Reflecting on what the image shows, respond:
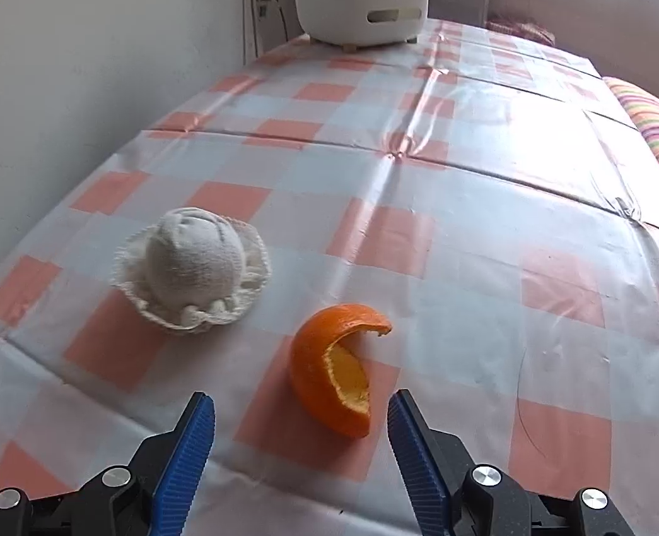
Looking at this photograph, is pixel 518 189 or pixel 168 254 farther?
pixel 518 189

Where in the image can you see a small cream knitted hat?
(192, 266)

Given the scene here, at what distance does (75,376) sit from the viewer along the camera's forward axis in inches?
6.41

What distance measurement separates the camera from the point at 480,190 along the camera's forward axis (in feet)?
0.850

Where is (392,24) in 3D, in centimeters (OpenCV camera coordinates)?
(10.0, -36.6, 49.5)

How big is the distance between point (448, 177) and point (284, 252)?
0.136m

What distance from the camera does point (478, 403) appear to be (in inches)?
5.99

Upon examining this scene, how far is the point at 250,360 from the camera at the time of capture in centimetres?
17.1

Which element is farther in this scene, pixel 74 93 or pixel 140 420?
pixel 74 93

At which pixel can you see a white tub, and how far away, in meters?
[360,7], 0.461 meters

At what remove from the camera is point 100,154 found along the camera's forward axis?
489 millimetres

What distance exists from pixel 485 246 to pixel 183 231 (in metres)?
0.168

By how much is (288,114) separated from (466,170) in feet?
0.579

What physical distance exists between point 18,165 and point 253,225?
370mm

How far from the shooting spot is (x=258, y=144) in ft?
1.028

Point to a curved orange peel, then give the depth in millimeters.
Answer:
(335, 374), 141 millimeters

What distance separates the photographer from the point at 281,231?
233 mm

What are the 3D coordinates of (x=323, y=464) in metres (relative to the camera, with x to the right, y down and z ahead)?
(-0.002, 0.076, 0.137)

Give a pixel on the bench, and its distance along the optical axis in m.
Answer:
[518, 197], 0.255 m

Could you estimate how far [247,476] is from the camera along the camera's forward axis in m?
0.133
